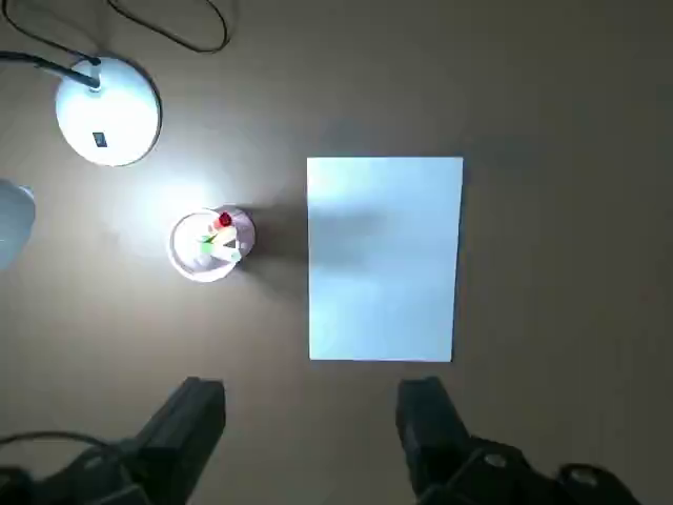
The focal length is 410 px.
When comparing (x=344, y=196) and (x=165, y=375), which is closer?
(x=344, y=196)

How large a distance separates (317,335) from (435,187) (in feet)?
0.90

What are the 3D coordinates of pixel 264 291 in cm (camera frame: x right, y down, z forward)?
(-11.0, 5.1, 59.7)

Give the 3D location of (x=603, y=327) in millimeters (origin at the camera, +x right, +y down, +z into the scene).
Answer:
(391, 105, 598)

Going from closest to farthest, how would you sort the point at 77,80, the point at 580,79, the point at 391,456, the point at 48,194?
the point at 77,80 < the point at 580,79 < the point at 48,194 < the point at 391,456

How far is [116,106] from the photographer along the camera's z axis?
1.709 ft

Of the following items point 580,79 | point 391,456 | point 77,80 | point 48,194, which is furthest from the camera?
point 391,456

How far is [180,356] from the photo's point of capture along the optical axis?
2.037 ft

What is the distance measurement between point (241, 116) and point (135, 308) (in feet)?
1.07

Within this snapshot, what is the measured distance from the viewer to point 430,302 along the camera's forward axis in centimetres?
59.5

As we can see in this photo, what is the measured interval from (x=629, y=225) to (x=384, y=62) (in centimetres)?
41.0

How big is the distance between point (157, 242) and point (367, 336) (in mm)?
336

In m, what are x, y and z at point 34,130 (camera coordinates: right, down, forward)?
(-0.423, -0.174, 0.557)

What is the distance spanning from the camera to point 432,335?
60.5 centimetres

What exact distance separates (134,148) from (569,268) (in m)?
0.63

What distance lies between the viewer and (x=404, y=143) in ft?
1.81

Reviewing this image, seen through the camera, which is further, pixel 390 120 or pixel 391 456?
pixel 391 456

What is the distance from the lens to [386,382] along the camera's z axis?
2.042ft

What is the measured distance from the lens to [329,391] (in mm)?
628

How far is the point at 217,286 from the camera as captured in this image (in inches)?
23.52

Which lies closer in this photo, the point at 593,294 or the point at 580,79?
the point at 580,79

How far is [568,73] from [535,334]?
1.193 ft

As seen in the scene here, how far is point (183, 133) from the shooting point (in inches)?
21.81
